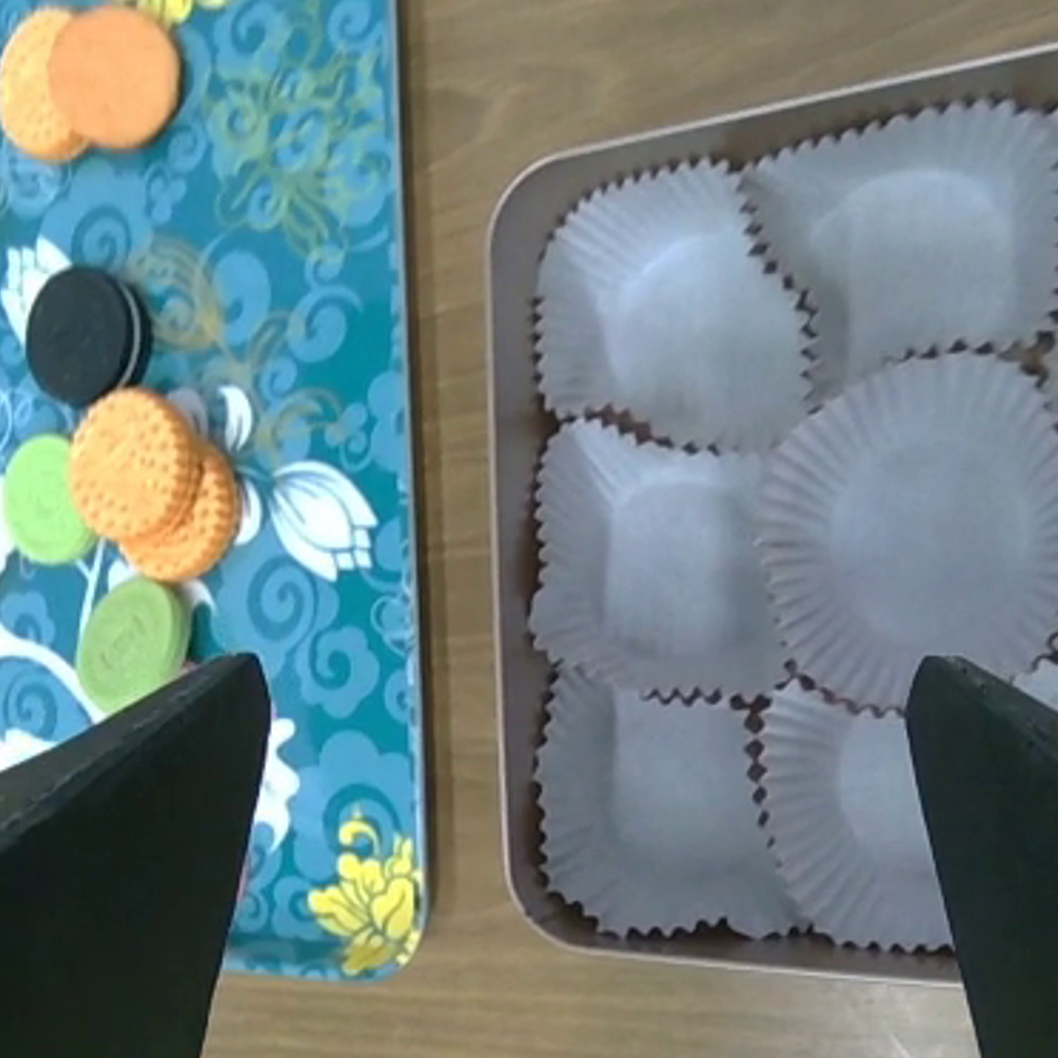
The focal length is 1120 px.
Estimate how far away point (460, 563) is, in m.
0.328
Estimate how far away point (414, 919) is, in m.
0.322
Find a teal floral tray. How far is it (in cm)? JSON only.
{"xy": [255, 223], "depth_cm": 35.2}
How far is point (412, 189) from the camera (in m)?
0.333
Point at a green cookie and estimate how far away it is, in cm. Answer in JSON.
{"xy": [49, 531], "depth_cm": 38.1}
